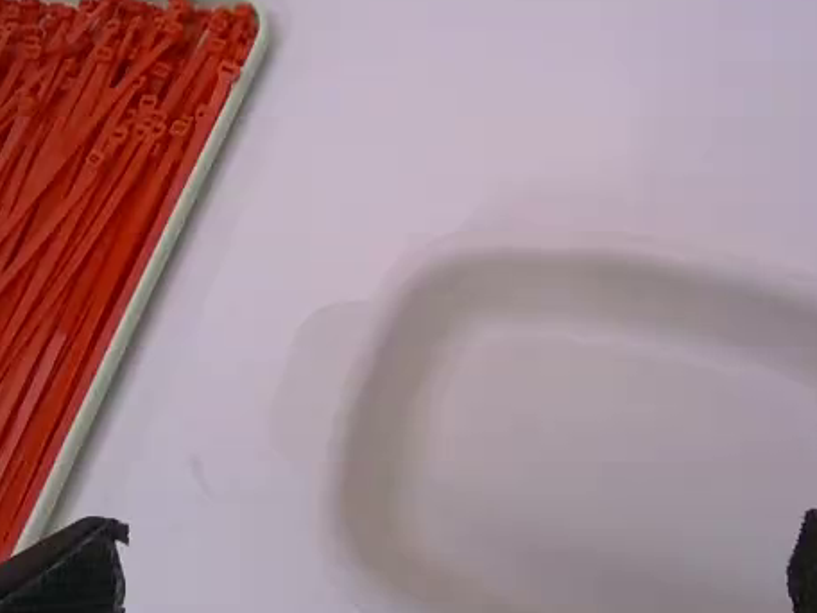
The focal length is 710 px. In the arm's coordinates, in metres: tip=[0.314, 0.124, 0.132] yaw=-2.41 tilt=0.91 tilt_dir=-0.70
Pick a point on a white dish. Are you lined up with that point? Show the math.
White dish: pixel (635, 450)
Going straight down, the gripper lands at: (553, 600)
Offset right in the picture ≈ 0.033 m
Offset up in the picture ≈ 0.050 m
Picture right, in the arm's axes = (cos(yaw), sin(yaw)) = (cos(-2.41), sin(-2.41)) = (-0.744, -0.668)
Picture up, in the arm's axes = (-sin(yaw), cos(yaw)) = (0.668, -0.744)
Move = offset right × picture right + offset up × picture up = 0.033 × (-0.744, -0.668) + 0.050 × (0.668, -0.744) = (0.009, -0.059) m
New position = tip + move = (0.314, 0.124) + (0.009, -0.059) = (0.323, 0.065) m
Length of the move = √(0.009² + (-0.059)²) = 0.060 m
Lined up (within 0.02 m)? 0.060 ≥ 0.02, so no
